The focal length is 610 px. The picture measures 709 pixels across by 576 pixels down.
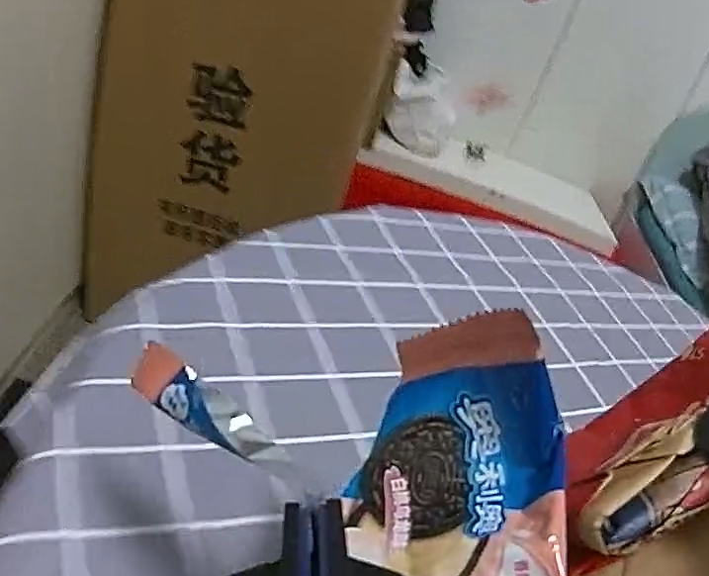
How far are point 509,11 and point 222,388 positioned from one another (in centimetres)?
149.1

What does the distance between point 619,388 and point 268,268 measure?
8.47 inches

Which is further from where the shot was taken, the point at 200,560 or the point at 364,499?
the point at 200,560

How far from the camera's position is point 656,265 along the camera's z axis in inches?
54.63

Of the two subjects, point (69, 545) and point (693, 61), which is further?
point (693, 61)

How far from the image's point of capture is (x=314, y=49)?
0.885 metres

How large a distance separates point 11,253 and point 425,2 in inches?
42.30

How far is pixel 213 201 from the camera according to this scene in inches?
40.90

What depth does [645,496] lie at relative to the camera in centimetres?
14.6

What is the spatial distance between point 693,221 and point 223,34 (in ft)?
3.924

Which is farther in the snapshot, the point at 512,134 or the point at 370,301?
the point at 512,134

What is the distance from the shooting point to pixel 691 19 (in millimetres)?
1339

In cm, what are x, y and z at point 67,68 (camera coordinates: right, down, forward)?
(-44.1, -36.0, 84.2)

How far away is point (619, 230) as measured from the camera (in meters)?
1.636

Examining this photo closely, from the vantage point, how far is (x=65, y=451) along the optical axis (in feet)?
0.637

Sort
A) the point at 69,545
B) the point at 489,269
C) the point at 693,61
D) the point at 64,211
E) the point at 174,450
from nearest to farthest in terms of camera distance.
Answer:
the point at 69,545 < the point at 174,450 < the point at 489,269 < the point at 64,211 < the point at 693,61

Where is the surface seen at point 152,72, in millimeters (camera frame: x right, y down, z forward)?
(-322, -363, 920)

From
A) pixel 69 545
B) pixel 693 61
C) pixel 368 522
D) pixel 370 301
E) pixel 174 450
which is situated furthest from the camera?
pixel 693 61

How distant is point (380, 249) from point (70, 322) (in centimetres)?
104.0

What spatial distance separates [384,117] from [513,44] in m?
0.428

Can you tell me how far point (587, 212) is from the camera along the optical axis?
1.513 meters

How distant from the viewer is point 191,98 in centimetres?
94.2

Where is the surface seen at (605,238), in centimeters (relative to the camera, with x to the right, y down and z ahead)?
(62.0, -13.6, 141.4)
